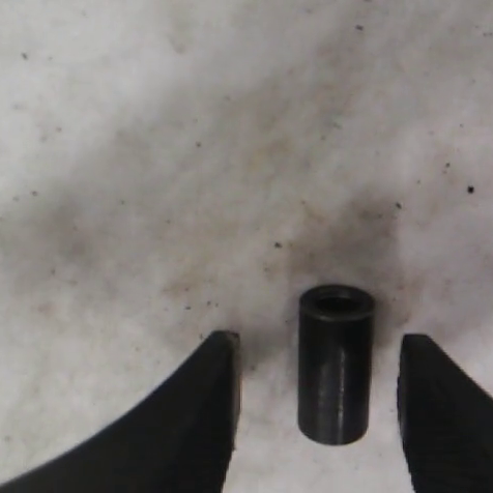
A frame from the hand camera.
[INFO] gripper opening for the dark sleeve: 1.7 cm
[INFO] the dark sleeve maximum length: 3.8 cm
